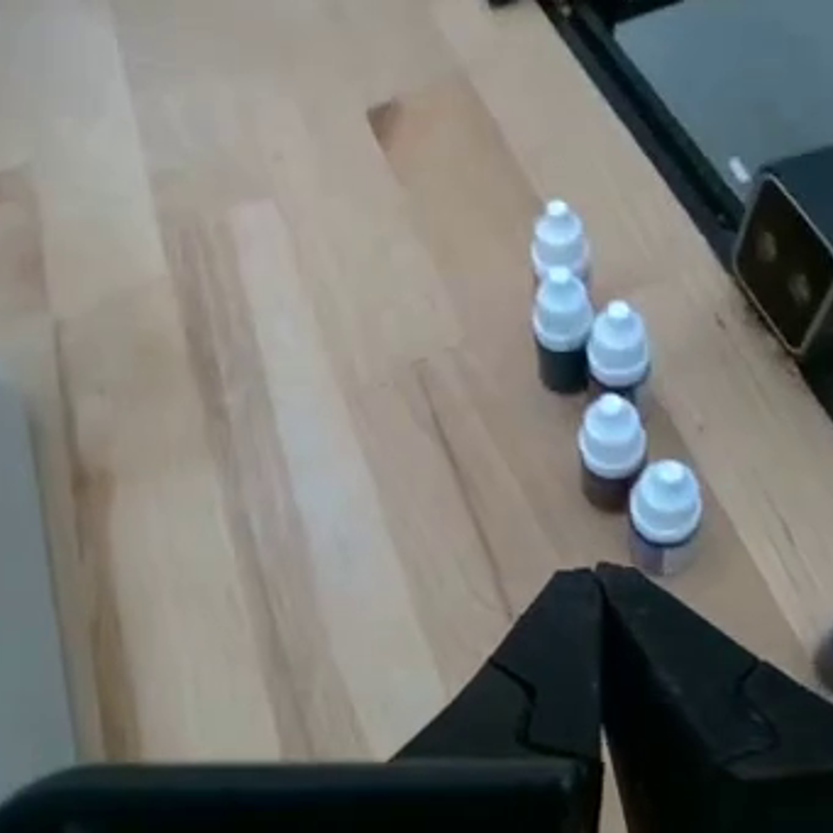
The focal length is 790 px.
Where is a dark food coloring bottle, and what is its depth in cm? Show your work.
Location: (614, 443)
Opposite edges: (580, 453), (646, 453)
Size in the image = 646 − 580 = 66 px
Actual size ≈ 1.7 cm
Depth = focal length × actual size ÷ size in the image = 790 × 1.7 ÷ 66 = 20.3 cm
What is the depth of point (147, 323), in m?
0.284
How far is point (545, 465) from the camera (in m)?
0.241
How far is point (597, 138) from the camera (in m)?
0.308
